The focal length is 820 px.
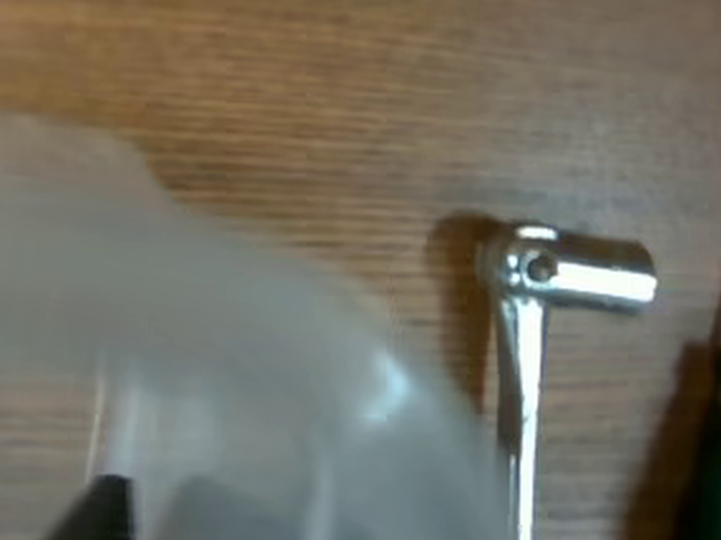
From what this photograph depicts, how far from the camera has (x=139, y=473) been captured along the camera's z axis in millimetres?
159

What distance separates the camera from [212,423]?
0.533 ft

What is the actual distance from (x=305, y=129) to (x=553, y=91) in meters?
0.056

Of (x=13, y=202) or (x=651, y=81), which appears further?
(x=651, y=81)

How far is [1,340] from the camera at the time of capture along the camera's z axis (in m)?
0.147

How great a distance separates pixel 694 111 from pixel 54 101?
5.49 inches

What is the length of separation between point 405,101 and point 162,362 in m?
0.072

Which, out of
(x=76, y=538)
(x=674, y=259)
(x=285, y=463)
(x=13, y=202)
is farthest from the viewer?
(x=674, y=259)

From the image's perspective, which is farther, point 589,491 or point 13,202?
point 589,491

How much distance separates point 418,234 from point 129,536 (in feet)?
0.334

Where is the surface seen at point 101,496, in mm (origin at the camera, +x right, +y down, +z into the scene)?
(-27, 24, 84)

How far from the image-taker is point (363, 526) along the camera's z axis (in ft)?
0.585

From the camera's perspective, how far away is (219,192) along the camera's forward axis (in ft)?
0.519

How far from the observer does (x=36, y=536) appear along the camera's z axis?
0.509 ft

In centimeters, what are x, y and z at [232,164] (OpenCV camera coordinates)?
(-2.6, -2.1, 15.8)

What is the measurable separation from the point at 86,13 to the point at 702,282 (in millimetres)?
148

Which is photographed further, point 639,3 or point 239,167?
point 639,3

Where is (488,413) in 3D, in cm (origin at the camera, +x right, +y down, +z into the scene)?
(2.7, 3.1, 18.6)

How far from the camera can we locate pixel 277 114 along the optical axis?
0.525 ft

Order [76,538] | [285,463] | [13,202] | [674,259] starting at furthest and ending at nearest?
[674,259] > [285,463] > [13,202] > [76,538]

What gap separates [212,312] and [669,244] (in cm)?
10.6

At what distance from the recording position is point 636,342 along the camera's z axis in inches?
7.76

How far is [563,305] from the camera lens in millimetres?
176
